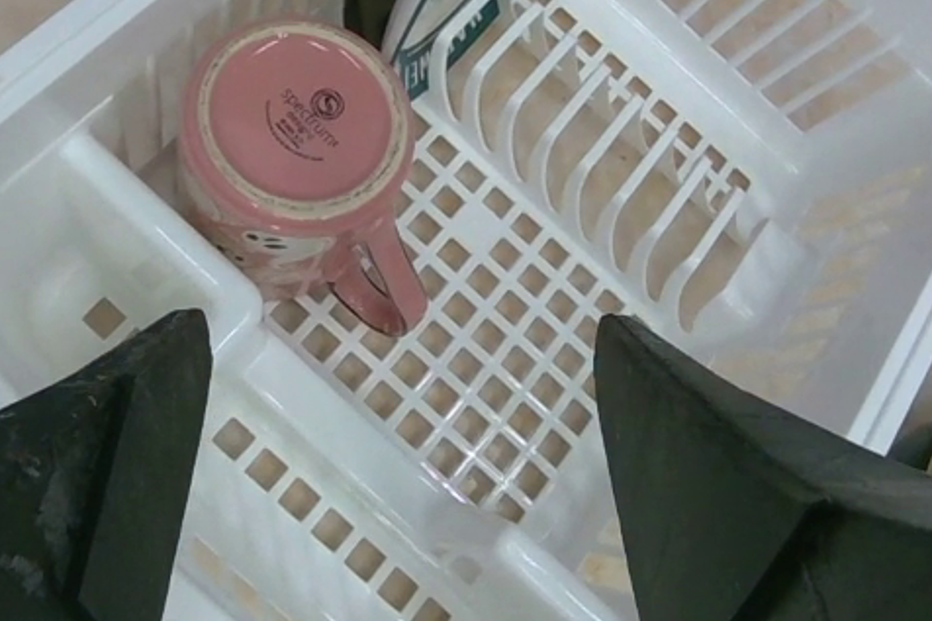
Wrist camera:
<question>Dragging the pink cup at (298, 147) to the right in the image: away from the centre or toward the centre?
[A] away from the centre
[B] toward the centre</question>
<answer>B</answer>
<question>In normalised coordinates running from -1 at the left edge to +1 at the right edge, is the dish rack at (737, 120)'s horizontal coordinate positive or negative?
[A] positive
[B] negative</question>
<answer>A</answer>
<question>To set a cup down right next to the pink cup at (298, 147), which side of the image should it go on, right or left?
[A] left
[B] right</question>
<answer>A</answer>
